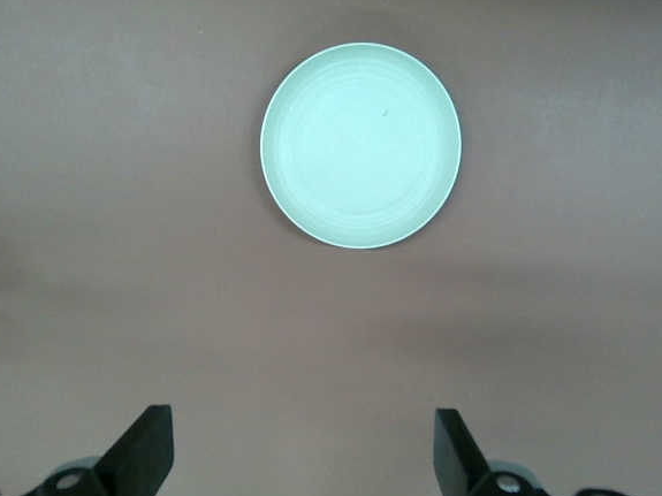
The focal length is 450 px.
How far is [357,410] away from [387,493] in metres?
0.14

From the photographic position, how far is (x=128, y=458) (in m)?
0.12

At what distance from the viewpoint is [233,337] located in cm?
57.3

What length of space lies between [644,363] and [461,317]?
26.0 centimetres

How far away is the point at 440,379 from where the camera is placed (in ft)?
1.92

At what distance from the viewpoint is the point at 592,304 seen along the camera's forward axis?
0.56m

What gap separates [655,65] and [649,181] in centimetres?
13.3

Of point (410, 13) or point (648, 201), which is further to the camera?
point (648, 201)

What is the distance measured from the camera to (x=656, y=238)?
547mm

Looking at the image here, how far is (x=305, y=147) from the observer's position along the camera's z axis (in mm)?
518

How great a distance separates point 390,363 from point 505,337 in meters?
0.15

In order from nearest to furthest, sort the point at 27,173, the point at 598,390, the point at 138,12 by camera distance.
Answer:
the point at 138,12 → the point at 27,173 → the point at 598,390

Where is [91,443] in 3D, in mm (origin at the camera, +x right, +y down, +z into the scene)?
(-327, 268, 603)

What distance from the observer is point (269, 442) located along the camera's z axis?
60.3cm

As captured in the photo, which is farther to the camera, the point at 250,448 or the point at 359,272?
the point at 250,448

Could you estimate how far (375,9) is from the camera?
49.6 centimetres

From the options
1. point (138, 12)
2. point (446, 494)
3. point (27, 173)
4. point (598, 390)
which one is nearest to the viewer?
point (446, 494)

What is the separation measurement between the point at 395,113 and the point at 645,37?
0.973 ft

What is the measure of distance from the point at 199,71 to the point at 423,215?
0.998ft

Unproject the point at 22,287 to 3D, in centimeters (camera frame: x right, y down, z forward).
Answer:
(-38.8, 4.9, 55.9)

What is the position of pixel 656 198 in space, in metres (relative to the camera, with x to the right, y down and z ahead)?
(0.400, -0.061, 0.538)

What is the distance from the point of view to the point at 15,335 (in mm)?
572

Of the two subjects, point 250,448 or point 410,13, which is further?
point 250,448
